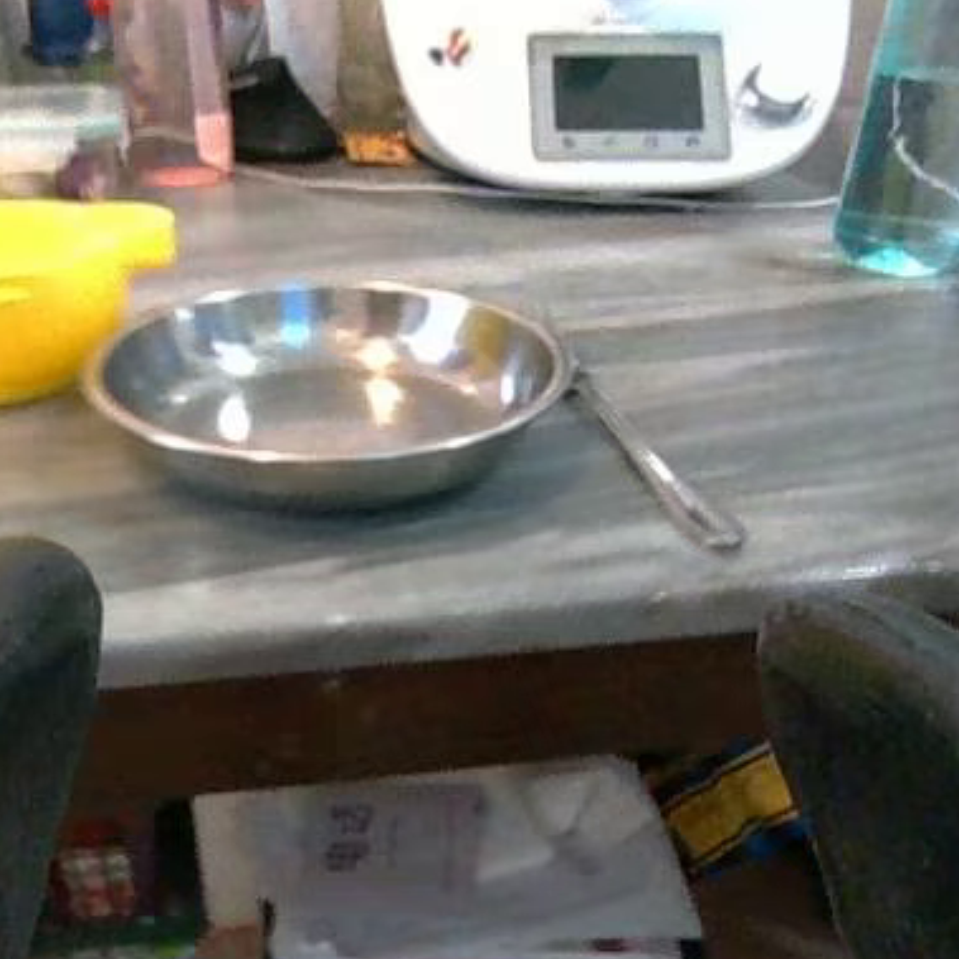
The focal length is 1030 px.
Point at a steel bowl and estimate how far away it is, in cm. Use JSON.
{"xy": [302, 398], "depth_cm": 37.3}
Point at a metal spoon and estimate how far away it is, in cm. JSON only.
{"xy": [707, 525], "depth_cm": 30.6}
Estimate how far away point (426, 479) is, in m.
0.292
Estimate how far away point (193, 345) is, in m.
0.373
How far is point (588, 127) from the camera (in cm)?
62.2
